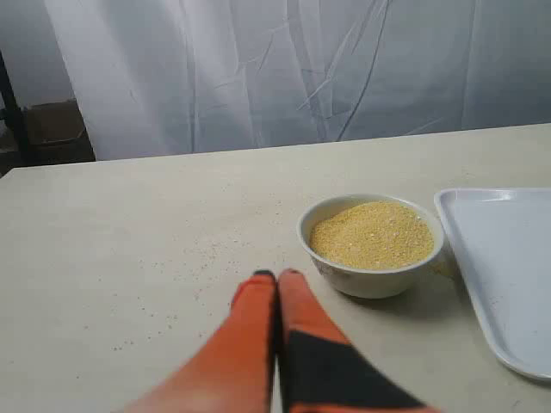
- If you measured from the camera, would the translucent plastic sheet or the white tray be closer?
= white tray
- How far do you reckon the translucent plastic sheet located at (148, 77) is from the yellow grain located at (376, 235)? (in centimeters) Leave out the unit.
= 54.4
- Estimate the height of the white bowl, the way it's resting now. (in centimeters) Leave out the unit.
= 5.1
